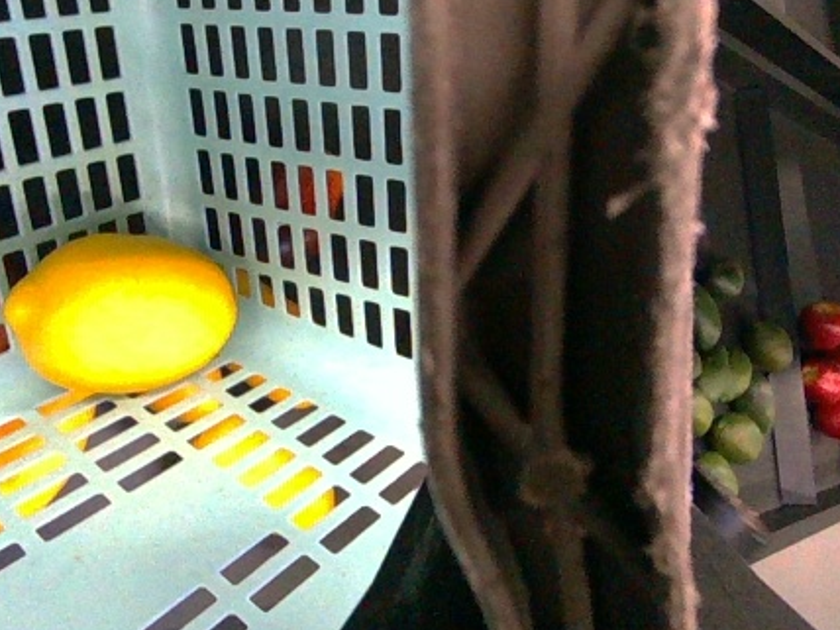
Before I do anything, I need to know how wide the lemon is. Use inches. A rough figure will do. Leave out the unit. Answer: 2
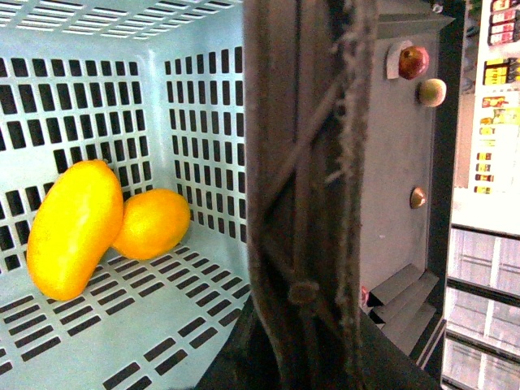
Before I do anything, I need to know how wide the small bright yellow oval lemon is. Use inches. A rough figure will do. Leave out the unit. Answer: 3
